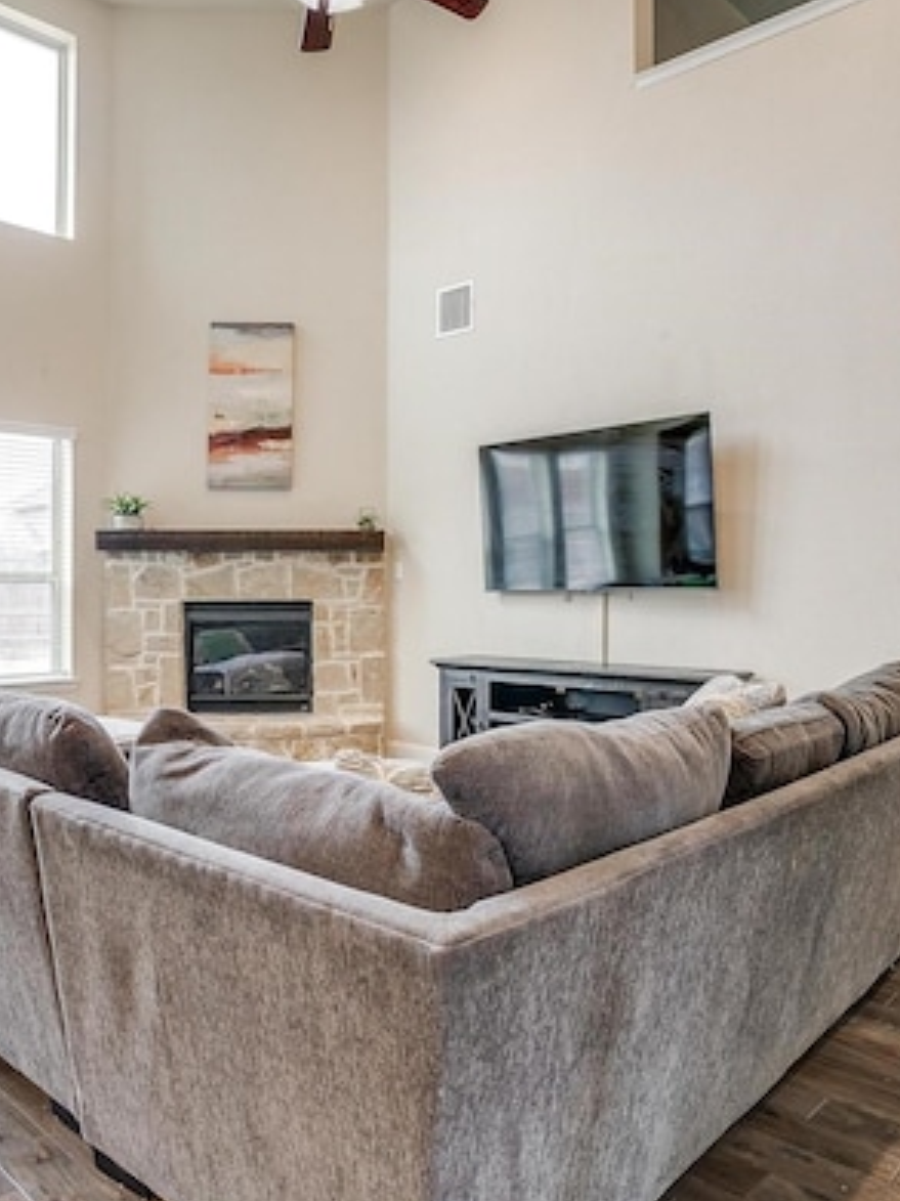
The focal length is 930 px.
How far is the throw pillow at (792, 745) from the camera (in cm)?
192.2
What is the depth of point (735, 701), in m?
2.68
